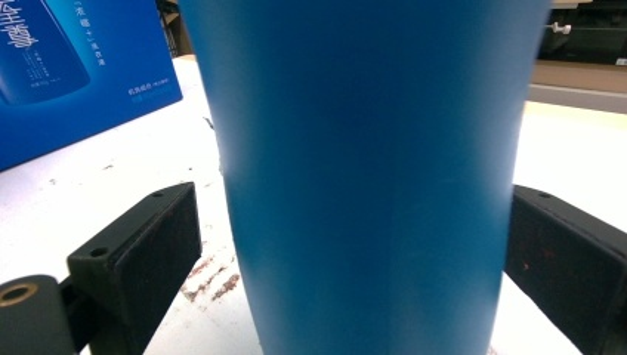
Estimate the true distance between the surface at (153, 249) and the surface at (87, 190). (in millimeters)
220
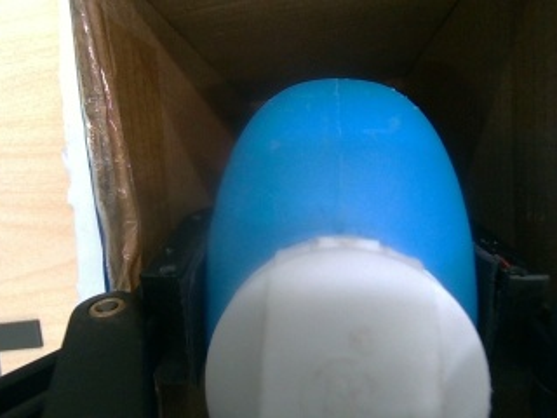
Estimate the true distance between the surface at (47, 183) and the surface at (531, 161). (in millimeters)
296
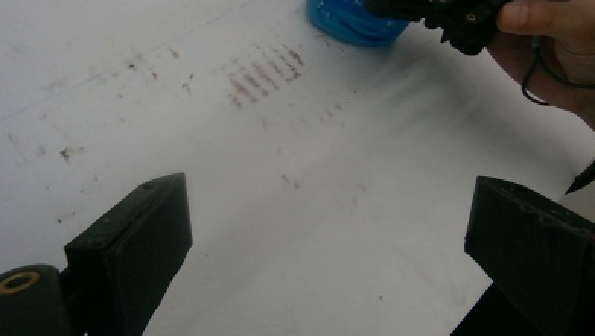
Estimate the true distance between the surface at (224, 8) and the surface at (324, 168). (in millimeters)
156
